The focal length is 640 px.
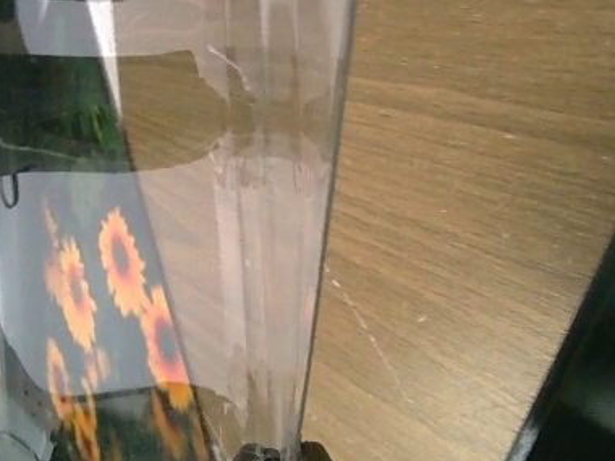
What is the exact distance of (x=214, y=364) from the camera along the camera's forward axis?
0.215m

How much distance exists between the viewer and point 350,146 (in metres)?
0.143

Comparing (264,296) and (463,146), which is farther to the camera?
(264,296)

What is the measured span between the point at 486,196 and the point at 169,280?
14.7 centimetres

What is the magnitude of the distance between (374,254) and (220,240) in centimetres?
7.4

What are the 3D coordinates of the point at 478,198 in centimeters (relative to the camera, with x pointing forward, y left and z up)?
(11.7, -3.1, 0.6)

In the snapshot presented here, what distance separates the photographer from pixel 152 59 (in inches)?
8.70

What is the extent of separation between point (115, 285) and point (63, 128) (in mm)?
87

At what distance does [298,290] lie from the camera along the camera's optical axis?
17.6 cm

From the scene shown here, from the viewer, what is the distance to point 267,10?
0.169 m

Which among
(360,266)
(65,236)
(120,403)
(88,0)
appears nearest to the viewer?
(360,266)

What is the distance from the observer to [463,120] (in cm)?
11.8

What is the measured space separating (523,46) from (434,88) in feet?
0.065

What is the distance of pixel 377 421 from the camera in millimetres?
147

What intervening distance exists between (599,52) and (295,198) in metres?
0.090

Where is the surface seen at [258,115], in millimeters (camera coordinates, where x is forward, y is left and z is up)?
(179, 14, 32)

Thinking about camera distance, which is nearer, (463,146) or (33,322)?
(463,146)

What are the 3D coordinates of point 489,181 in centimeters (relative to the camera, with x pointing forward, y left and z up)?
(11.5, -3.2, 0.9)

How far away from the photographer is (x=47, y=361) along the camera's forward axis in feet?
1.317

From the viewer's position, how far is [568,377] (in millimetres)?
80

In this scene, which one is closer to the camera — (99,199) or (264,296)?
(264,296)

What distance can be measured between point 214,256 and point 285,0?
83 millimetres

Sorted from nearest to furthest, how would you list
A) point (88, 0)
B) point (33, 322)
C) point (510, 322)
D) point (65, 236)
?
point (510, 322) → point (88, 0) → point (65, 236) → point (33, 322)
